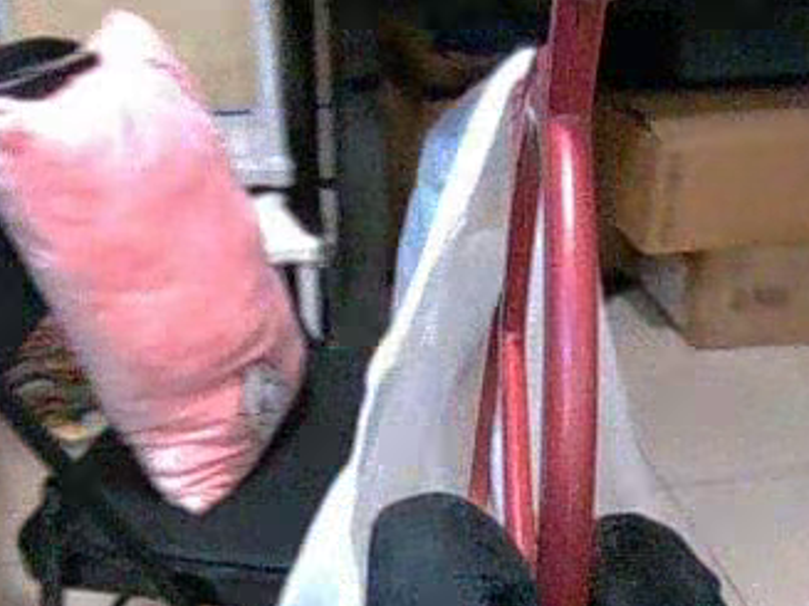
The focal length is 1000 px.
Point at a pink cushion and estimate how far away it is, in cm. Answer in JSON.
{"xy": [115, 191], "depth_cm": 74.8}
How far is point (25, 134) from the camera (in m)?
0.717
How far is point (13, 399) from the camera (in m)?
0.742
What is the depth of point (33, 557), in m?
0.869
